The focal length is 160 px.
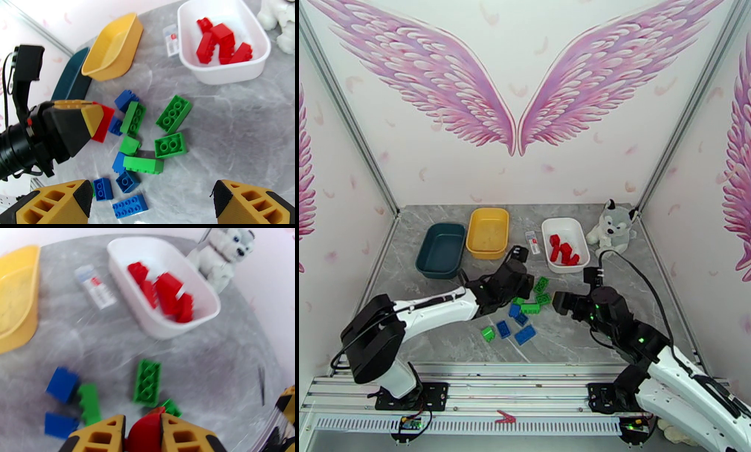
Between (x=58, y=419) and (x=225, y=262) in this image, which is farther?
(x=225, y=262)

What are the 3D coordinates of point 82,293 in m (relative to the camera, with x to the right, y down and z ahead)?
(-0.116, -0.095, 0.269)

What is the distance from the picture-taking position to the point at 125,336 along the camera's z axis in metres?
0.255

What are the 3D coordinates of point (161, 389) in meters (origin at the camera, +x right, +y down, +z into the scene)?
(0.029, 0.072, 0.233)

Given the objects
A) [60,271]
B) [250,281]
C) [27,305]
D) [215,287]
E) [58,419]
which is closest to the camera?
[58,419]

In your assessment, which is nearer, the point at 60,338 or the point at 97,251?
the point at 60,338

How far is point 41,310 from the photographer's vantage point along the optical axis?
232 millimetres

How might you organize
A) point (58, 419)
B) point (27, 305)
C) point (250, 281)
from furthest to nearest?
1. point (250, 281)
2. point (27, 305)
3. point (58, 419)

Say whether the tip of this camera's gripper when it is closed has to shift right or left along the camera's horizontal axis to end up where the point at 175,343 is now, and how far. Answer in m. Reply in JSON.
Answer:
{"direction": "right", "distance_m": 0.055}

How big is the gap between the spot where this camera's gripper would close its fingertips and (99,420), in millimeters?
103

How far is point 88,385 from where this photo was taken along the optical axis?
17.8 centimetres

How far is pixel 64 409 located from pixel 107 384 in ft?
0.249

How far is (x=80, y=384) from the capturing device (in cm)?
20.5

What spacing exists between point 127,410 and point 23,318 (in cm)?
19.5

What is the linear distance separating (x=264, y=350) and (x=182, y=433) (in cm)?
45.2

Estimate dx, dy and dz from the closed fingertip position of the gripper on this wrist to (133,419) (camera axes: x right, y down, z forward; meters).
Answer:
(-0.016, 0.061, 0.113)

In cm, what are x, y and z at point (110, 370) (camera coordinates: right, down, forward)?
(-4.9, 4.0, 22.6)

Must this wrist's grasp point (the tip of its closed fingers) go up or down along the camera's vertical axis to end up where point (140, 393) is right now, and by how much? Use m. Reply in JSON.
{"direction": "down", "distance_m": 0.020}

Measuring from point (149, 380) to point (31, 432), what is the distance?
0.666ft

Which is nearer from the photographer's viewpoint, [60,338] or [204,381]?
[60,338]

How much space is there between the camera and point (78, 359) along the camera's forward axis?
8.62 inches

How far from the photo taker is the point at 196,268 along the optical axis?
350 millimetres

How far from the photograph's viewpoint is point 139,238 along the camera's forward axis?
0.968 ft

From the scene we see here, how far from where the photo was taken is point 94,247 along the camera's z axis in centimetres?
34.0

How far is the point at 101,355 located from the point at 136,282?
0.525ft

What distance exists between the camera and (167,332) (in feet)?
0.757

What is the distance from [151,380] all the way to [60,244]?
0.437m
